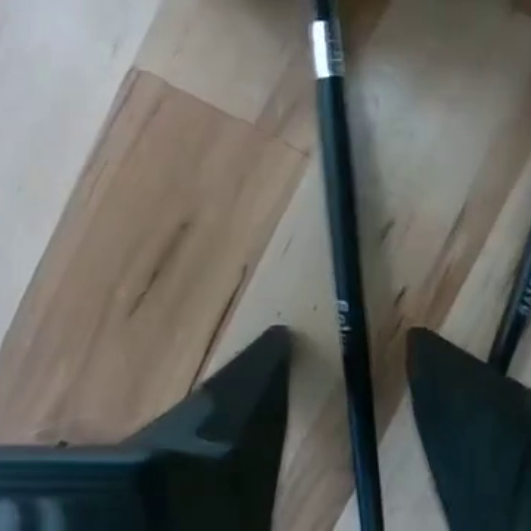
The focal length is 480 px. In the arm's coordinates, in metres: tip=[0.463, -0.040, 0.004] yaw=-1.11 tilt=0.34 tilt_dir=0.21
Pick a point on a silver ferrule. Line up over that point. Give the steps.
Silver ferrule: at (325, 30)
Where the gripper would land: (357, 353)
Error right in the picture ≈ -0.008 m
Error up in the picture ≈ 0.064 m
Picture right, in the arm's axes = (cos(yaw), sin(yaw)) = (cos(-1.11), sin(-1.11)) = (0.445, -0.896)
Picture up, in the arm's axes = (-sin(yaw), cos(yaw)) = (0.896, 0.445)
Move = error right * picture right + error up * picture up = -0.008 * (0.445, -0.896) + 0.064 * (0.896, 0.445) = (0.054, 0.036) m
New position = tip + move = (0.463, -0.040) + (0.054, 0.036) = (0.517, -0.004) m
Length of the move = sqrt(0.054^2 + 0.036^2) = 0.065 m
Lined up already (within 0.02 m)? 0.065 >= 0.02, so no
